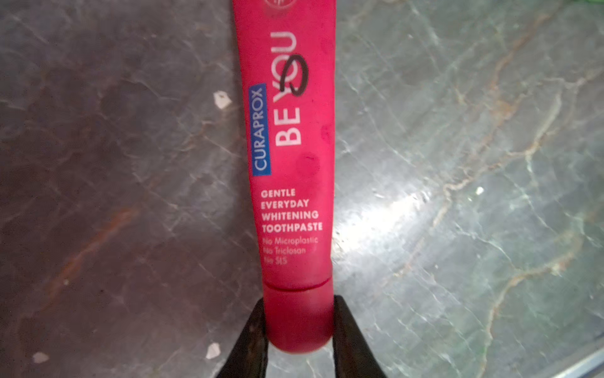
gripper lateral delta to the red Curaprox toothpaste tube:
Left by 0.3cm.
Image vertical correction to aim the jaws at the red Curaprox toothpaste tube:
Up.
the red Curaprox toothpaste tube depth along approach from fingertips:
1.2cm.
